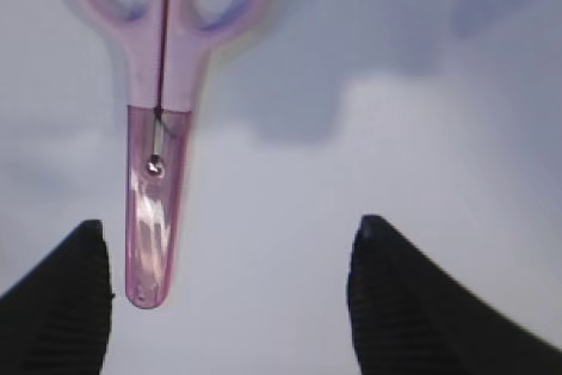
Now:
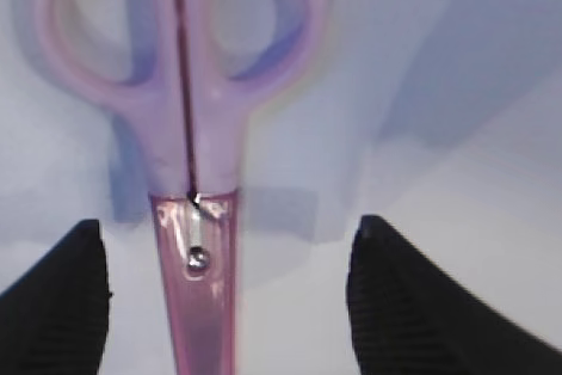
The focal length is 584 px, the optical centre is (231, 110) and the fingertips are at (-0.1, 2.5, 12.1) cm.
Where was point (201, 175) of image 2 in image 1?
[165, 94]
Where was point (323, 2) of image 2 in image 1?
out of view
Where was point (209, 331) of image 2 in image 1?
[155, 227]
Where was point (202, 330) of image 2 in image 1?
[150, 224]
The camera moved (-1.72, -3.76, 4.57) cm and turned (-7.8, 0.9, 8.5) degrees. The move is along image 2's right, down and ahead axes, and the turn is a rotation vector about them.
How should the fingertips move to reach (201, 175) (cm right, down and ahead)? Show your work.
In image 1: (165, 94)
Lens distortion: small
Without the rotation = (165, 94) rotated by (7.8, -0.9, -8.5) degrees = (147, 25)
Parallax in y = 25 - 175 = -150 px
Pixels from centre = 25 - 110 = -85 px
Depth = (focal length * move down - pixels from centre * move ahead) / parallax = (584 * (-3.76) - (-85) * 4.57) / (-150) = (-2195.84 - (-388.45)) / (-150) = -1807.39 / (-150) = 12.0 cm
Right of the camera = (x - centre x) * depth / focal length = (201 - 231) * 12.0 / 584 = -0.6 cm
Down from the camera = (y - centre y) * depth / focal length = (175 - 110) * 12.0 / 584 = 1.3 cm
From the fingertips = (right, down, depth) - fingertips = (-0.6, 1.3, 12.0) - (-0.1, 2.5, 12.1) = (-0.5, -1.2, -0.1) cm
If I closed now, would that point be between the fingertips? maybe
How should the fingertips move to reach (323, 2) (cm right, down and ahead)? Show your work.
In image 1: out of view, so can't triangulate
Depth by eye: about 10.9 cm
Right of the camera = (x - centre x) * depth / focal length = (323 - 231) * 10.9 / 584 = 1.7 cm
Down from the camera = (y - centre y) * depth / focal length = (2 - 110) * 10.9 / 584 = -2.0 cm
From the fingertips = (right, down, depth) - fingertips = (1.7, -2.0, 10.9) - (-0.1, 2.5, 12.1) = (1.8, -4.5, -1.2) cm
If I closed now, would that point be between the fingertips? no
